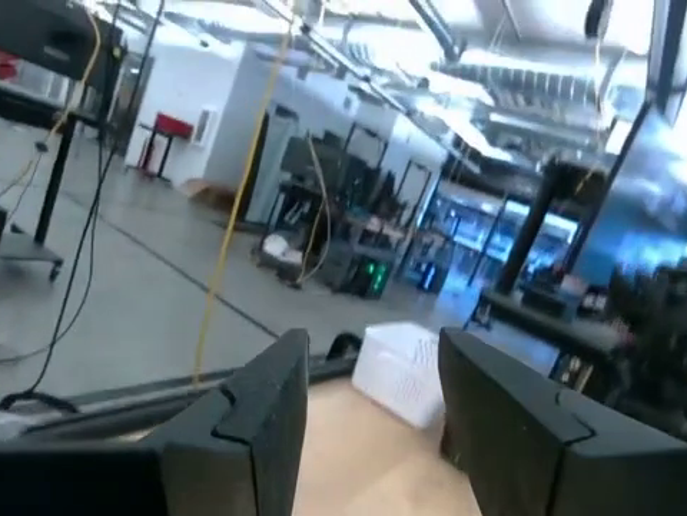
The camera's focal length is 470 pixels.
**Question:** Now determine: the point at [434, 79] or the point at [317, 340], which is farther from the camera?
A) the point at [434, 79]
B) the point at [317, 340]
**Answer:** A)

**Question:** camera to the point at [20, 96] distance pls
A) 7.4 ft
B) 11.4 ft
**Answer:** A)

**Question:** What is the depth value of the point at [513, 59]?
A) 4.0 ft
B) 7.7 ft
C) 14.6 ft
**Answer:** C)

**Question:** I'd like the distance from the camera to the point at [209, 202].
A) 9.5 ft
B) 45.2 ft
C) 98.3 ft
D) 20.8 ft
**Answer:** D)

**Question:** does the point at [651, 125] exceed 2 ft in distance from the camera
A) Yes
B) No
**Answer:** A)

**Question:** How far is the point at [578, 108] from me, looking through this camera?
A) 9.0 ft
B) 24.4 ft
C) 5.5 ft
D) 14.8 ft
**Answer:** D)

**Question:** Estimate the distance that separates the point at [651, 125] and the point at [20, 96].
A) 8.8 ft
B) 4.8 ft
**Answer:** A)

